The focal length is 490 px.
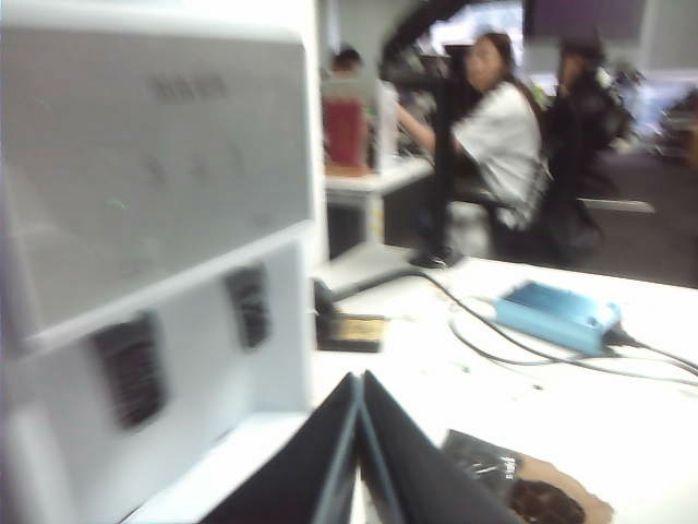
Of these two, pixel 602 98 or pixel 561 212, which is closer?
pixel 602 98

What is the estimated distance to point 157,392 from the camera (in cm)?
32.6

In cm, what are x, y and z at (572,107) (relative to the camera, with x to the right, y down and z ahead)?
(91.6, -67.0, 213.5)

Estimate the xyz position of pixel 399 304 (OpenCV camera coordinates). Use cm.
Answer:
(6.3, 6.2, 75.4)

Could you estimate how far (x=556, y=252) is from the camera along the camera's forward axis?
233.6 centimetres

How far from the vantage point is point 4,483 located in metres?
0.284

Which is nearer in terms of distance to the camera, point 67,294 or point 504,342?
point 67,294

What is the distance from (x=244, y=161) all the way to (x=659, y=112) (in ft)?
14.380

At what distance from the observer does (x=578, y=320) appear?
23.80 inches

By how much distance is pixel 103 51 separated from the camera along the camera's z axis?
25.0cm

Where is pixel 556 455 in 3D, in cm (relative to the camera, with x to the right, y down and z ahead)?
(17.9, 17.4, 45.0)

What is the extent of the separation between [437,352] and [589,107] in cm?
186.5

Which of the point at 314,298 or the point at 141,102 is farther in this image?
the point at 314,298

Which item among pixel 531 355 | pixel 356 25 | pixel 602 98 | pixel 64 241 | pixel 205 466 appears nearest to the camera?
pixel 64 241

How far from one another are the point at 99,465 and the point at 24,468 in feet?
0.309

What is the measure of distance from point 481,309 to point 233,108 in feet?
1.647

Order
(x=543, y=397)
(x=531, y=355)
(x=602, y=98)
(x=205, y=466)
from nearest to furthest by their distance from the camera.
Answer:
(x=205, y=466) < (x=543, y=397) < (x=531, y=355) < (x=602, y=98)

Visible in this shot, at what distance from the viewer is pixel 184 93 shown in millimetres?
291

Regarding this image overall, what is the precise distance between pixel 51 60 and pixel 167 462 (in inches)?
12.22

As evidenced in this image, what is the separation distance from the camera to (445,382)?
55.9 centimetres

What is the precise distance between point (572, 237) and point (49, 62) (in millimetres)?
2381

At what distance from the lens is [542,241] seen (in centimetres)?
232.1

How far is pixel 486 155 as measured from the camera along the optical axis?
2.177 meters
